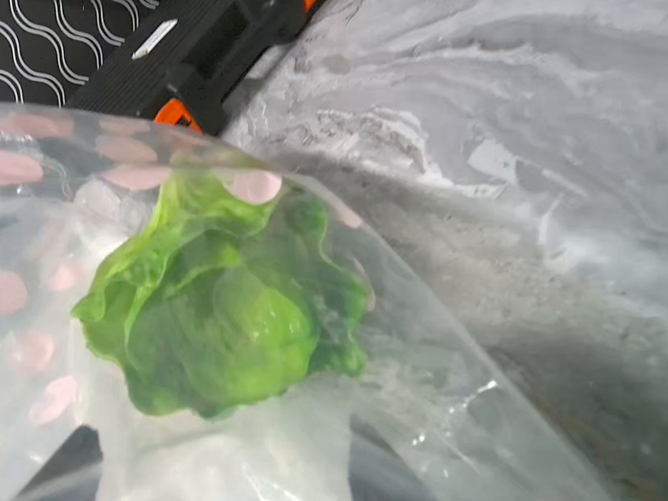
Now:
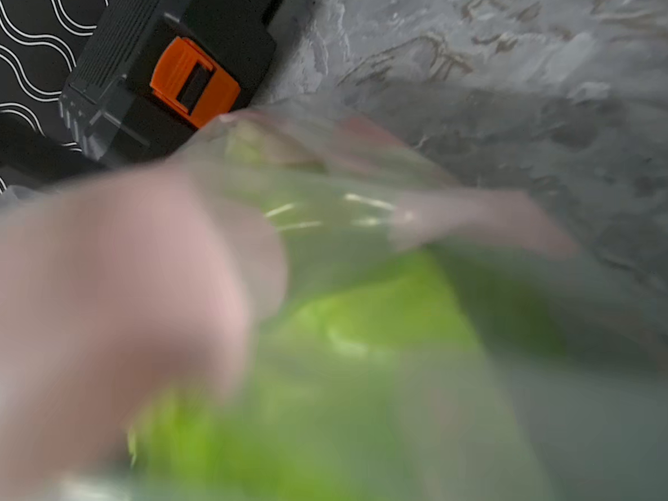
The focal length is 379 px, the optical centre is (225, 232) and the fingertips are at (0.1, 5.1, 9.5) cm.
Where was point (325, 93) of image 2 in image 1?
[253, 146]
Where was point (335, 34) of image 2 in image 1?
[260, 117]
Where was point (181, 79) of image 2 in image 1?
[172, 123]
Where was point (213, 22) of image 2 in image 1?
[195, 96]
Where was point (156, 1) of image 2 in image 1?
[160, 76]
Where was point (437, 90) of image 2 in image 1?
[305, 149]
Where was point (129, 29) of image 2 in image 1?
[132, 88]
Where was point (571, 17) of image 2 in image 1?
[353, 127]
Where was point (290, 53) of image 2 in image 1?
[234, 122]
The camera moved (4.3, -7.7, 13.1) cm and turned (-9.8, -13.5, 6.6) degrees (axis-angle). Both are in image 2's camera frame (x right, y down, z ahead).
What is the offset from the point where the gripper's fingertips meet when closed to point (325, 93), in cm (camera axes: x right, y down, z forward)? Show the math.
Same point in image 1: (253, 146)
Lens distortion: small
Without the rotation = (253, 146) rotated by (9.8, 13.5, -6.6) degrees = (335, 60)
Disparity in y = 60 − 93 = -33 px
Pixels from centre = 60 − 232 = -172 px
Depth = (focal length × move down − pixels from centre × move ahead) / disparity = (379 × (-7.7) − (-172) × 13.1) / (-33) = (-2918.3 − (-2253.2)) / (-33) = -665.1 / (-33) = 20.2 cm
Right of the camera ≈ 5.3 cm
Down from the camera ≈ -6.9 cm
From the fingertips = (right, down, depth) − fingertips = (5.3, -6.9, 20.2) − (0.1, 5.1, 9.5) = (5.2, -12.0, 10.7) cm
Between the fingers? no
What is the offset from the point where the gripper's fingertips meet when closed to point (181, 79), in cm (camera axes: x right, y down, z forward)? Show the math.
Same point in image 1: (172, 123)
Lens distortion: small
Without the rotation = (172, 123) rotated by (9.8, 13.5, -6.6) degrees = (244, 52)
Disparity in x = 244 − 181 = 63 px
Pixels from centre = 244 − 225 = 19 px
Depth = (focal length × move right − pixels from centre × move ahead) / disparity = (379 × 4.3 − 19 × 13.1) / 63 = (1629.7 − 248.9) / 63 = 1380.8 / 63 = 21.9 cm
Right of the camera ≈ -2.5 cm
Down from the camera ≈ -8.2 cm
From the fingertips = (right, down, depth) − fingertips = (-2.5, -8.2, 21.9) − (0.1, 5.1, 9.5) = (-2.6, -13.3, 12.4) cm
Between the fingers? no
